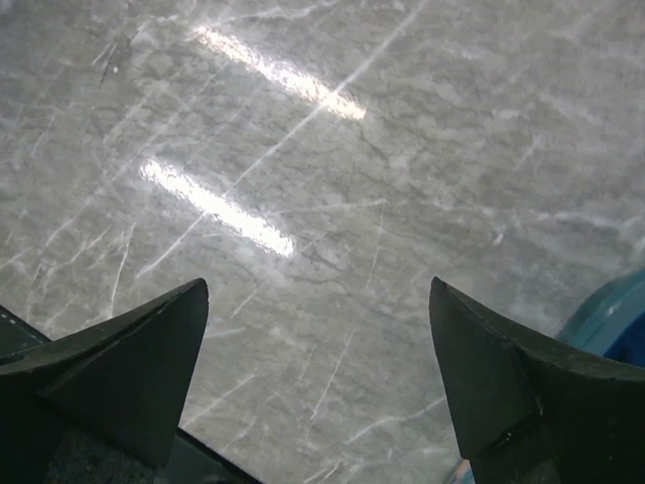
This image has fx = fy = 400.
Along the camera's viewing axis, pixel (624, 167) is 0.25 metres out.
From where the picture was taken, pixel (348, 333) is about 0.31 metres away.
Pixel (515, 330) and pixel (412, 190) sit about 0.20 metres from each other.
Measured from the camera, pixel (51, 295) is 0.37 metres away.
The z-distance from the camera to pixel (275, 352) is 0.32 metres.
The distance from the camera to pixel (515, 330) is 0.09 metres.
